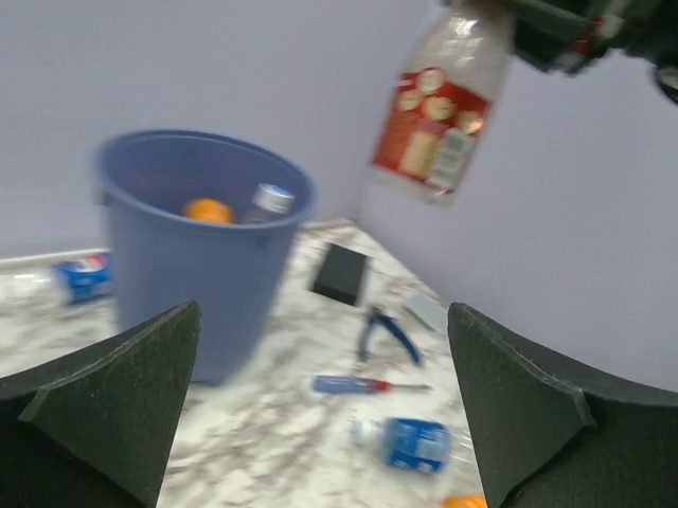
[INFO] grip width for the blue-labelled bottle near (417, 445): 6.0 cm
[INFO] the blue-labelled bottle near (417, 445) distance from viewpoint: 51.4 cm
